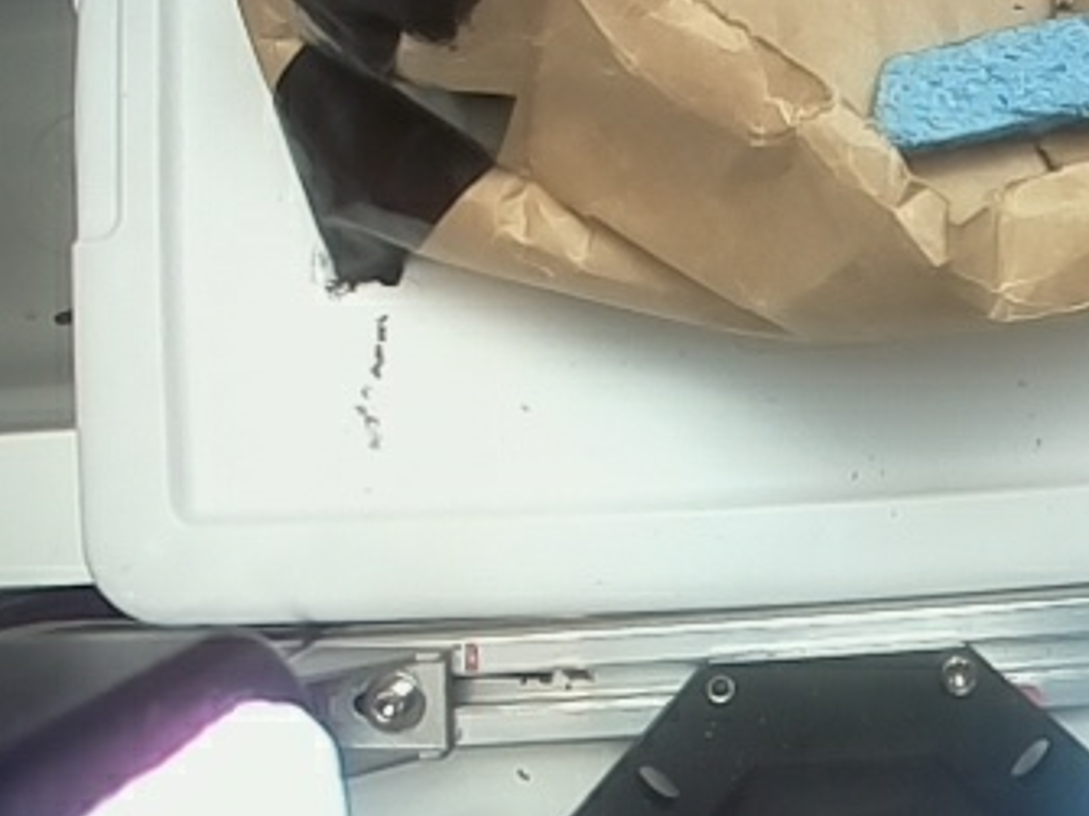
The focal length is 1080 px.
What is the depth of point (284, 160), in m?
0.285
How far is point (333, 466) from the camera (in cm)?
27.8
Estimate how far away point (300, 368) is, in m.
0.280
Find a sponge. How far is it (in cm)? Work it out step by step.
Position in the image: (1009, 73)
Opposite edges: (993, 34), (1016, 138)
Size in the image = √((1016 - 993)² + (138 - 34)²) = 107 px
True size ≈ 2.8 cm
Distance = focal length × true size / size in the image = 1080 × 2.8 / 107 = 28.3 cm
